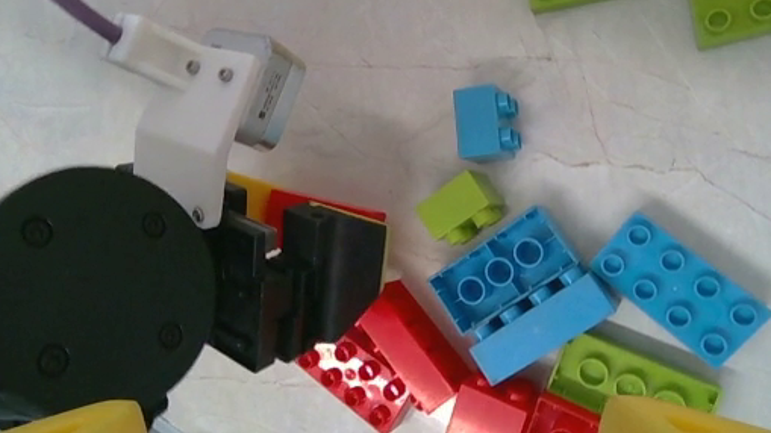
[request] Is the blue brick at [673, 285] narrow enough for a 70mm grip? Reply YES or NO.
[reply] YES
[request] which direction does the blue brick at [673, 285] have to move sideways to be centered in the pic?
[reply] left
